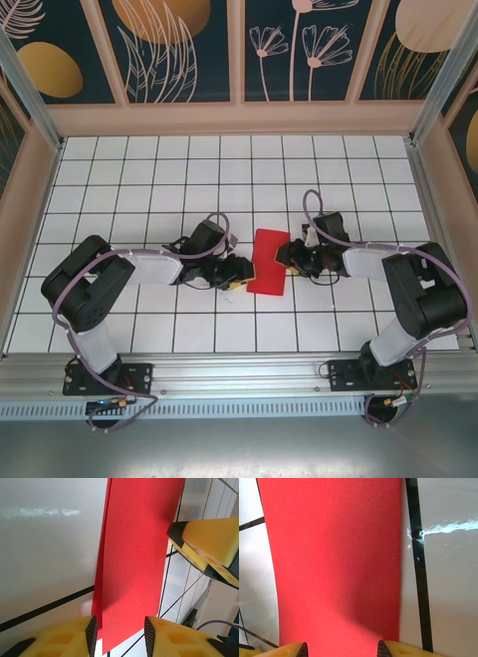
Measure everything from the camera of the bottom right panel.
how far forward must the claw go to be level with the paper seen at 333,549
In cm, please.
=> Approx. 2.6 centimetres.
